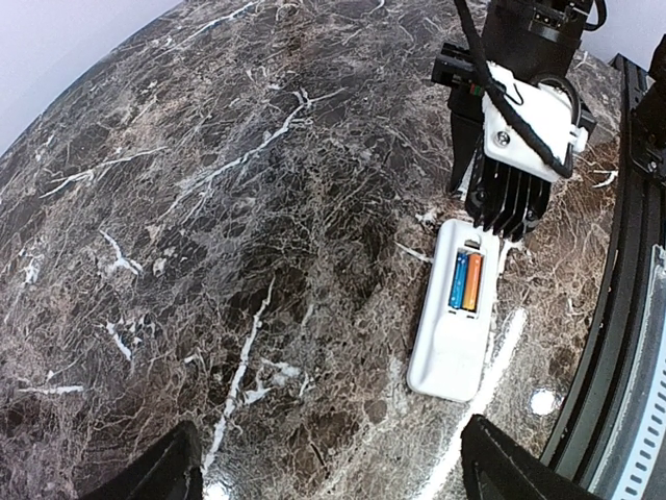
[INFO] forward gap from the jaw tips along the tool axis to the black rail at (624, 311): 13.2cm
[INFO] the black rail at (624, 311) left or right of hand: Right
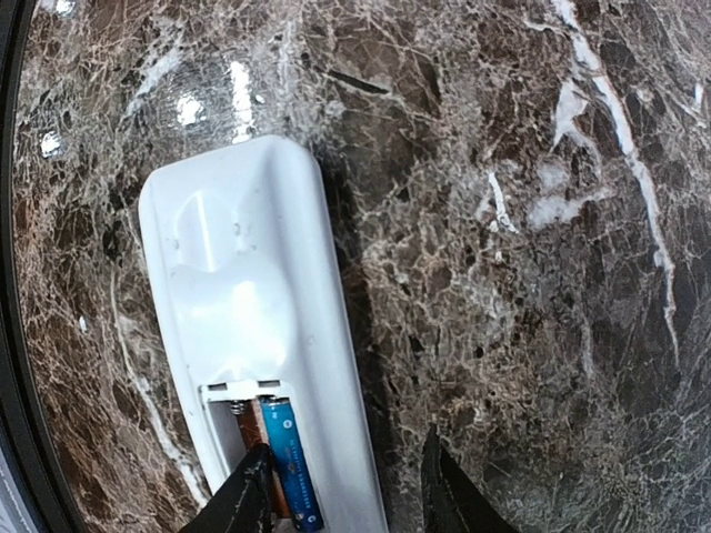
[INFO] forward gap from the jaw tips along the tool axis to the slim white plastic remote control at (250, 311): 0.6cm
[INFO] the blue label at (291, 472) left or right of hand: Left
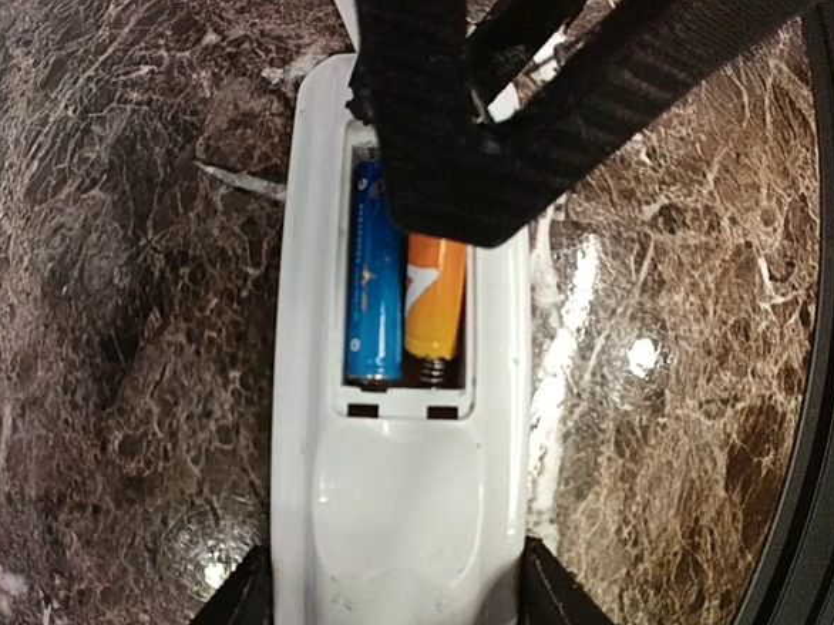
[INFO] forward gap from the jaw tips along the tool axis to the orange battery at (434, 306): 1.6cm
